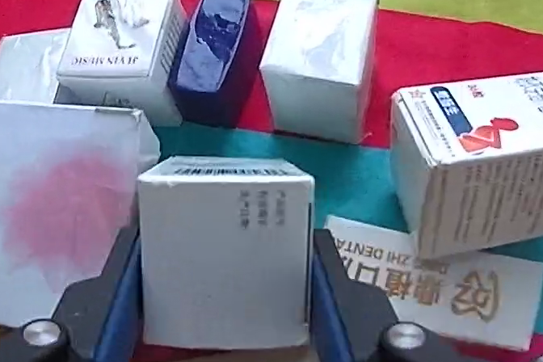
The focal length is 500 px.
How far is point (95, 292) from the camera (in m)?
0.09
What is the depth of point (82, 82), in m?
0.18
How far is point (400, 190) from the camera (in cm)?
15.5
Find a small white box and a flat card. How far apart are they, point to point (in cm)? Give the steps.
Small white box: at (225, 247), depth ≈ 10.3 cm
Flat card: at (462, 288), depth ≈ 13.8 cm
Gap in the image plane ≈ 7.9 cm
Depth gap = 13.8 - 10.3 = 3.5 cm
Distance = √(gap in the image plane² + depth gap²) = √(7.9² + 3.5²) = 8.6 cm
